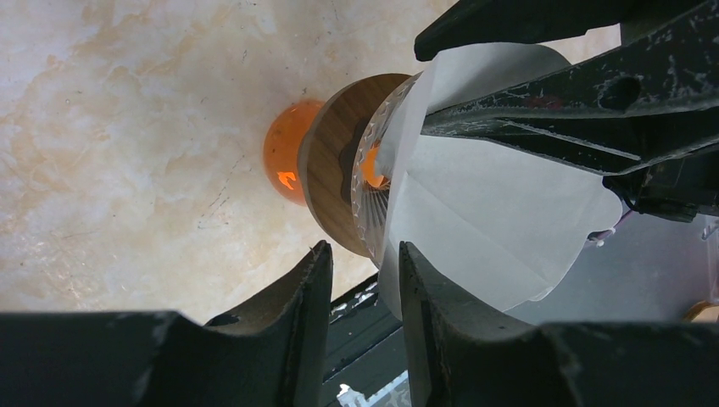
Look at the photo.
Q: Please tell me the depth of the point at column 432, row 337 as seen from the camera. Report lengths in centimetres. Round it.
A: Approximately 8 centimeters.
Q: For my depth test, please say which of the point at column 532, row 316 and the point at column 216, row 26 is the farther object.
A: The point at column 532, row 316.
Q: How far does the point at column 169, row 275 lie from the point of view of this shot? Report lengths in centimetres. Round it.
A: Approximately 29 centimeters.
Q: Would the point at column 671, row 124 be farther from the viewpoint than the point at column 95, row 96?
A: No.
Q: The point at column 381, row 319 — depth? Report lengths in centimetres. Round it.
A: Approximately 38 centimeters.
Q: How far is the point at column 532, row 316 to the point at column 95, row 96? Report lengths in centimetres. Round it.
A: Approximately 53 centimeters.
